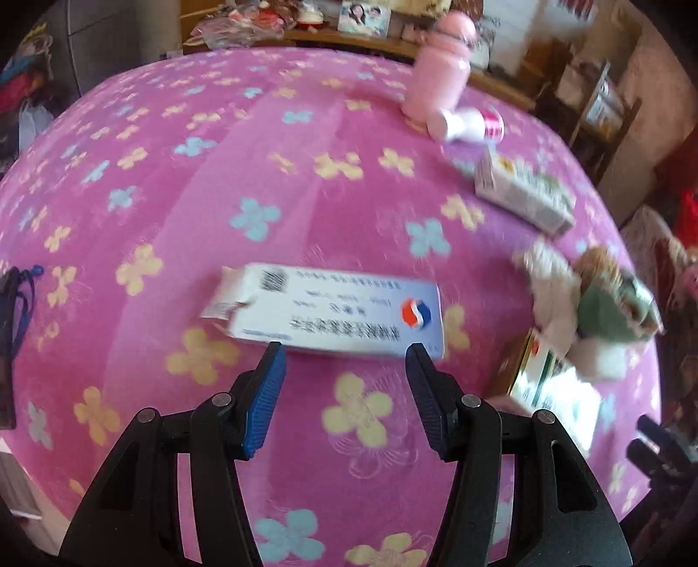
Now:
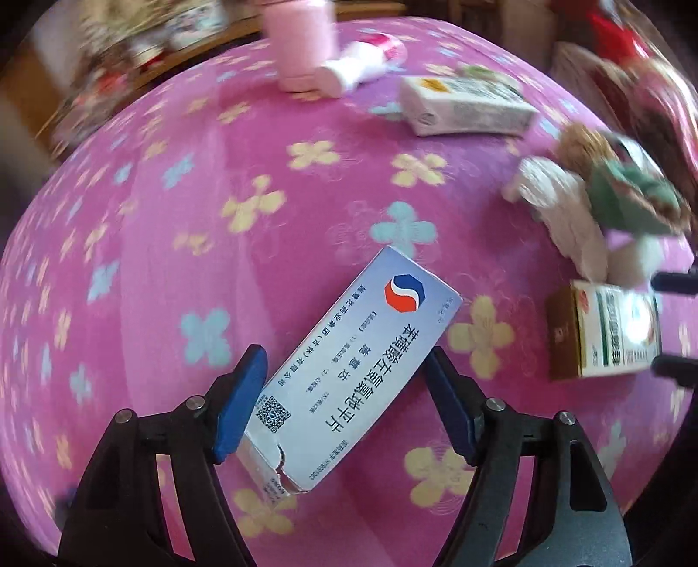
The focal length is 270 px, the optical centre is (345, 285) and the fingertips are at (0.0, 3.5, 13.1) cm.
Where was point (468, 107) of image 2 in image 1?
[521, 192]
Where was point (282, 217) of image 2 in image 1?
[353, 184]
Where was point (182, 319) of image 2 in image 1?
[246, 198]
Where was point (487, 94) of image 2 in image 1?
[541, 191]
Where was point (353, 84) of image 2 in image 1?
[452, 137]
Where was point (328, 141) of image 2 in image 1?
[413, 161]
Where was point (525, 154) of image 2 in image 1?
[546, 245]
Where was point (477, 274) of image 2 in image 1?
[463, 290]
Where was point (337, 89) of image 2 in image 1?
[439, 134]
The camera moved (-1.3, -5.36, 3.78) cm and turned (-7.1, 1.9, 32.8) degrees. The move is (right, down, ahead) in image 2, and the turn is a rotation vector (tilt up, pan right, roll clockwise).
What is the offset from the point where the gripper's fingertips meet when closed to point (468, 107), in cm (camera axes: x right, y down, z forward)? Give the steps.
Match in image 1: (521, 192)
Lens distortion: too large to triangulate
Estimated depth ≈ 15.4 cm
Right of the camera ≈ 9.2 cm
Down from the camera ≈ -13.3 cm
From the fingertips = (right, down, depth) - fingertips = (9.2, -13.3, 15.4) - (0.0, 3.5, 13.1) = (9.2, -16.8, 2.3) cm
Would the fingertips close on that exact spot? no
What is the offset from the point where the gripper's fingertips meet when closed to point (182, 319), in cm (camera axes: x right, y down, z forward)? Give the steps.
Match in image 1: (246, 198)
Lens distortion: too large to triangulate
Estimated depth ≈ 14.0 cm
Right of the camera ≈ -9.8 cm
Down from the camera ≈ 2.0 cm
From the fingertips = (right, down, depth) - fingertips = (-9.8, 2.0, 14.0) - (0.0, 3.5, 13.1) = (-9.8, -1.5, 0.9) cm
Would the fingertips close on that exact spot? no
